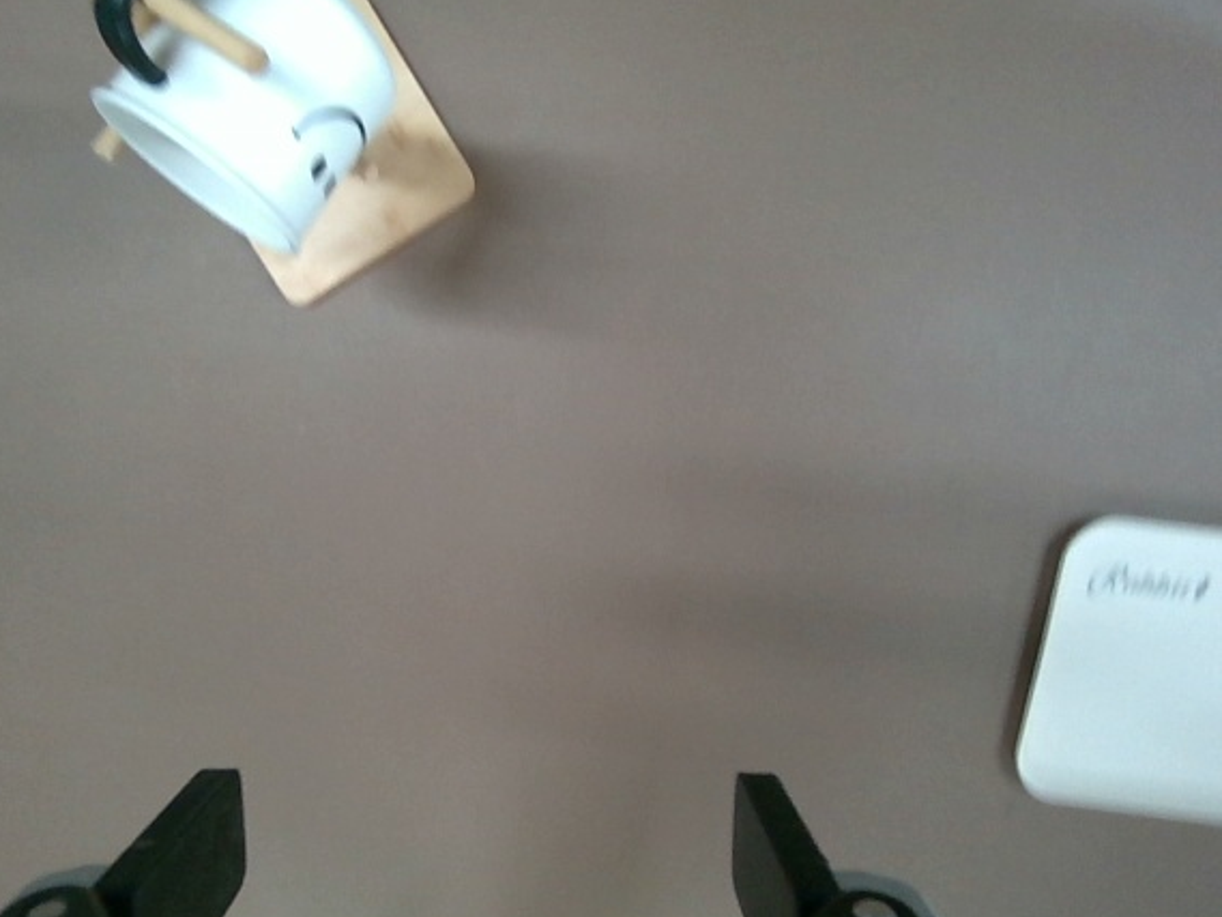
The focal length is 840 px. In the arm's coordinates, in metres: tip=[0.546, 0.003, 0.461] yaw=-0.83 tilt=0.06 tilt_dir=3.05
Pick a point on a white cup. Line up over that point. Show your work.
White cup: at (256, 149)
Where the gripper would land: (556, 505)
Gap right in the image ≈ -0.103 m
Gap up in the image ≈ 0.178 m
Image right, in the arm's axes = (cos(yaw), sin(yaw)) = (cos(-0.83), sin(-0.83)) = (0.675, -0.738)
Image up, in the arm's axes = (-sin(yaw), cos(yaw)) = (0.738, 0.675)
Move = gap right * image right + gap up * image up = -0.103 * (0.675, -0.738) + 0.178 * (0.738, 0.675) = (0.062, 0.196) m
New position = tip + move = (0.546, 0.003) + (0.062, 0.196) = (0.608, 0.199) m
Length of the move = sqrt(0.062^2 + 0.196^2) = 0.206 m
Lined up to begin with (within 0.02 m)? 0.206 >= 0.02, so no
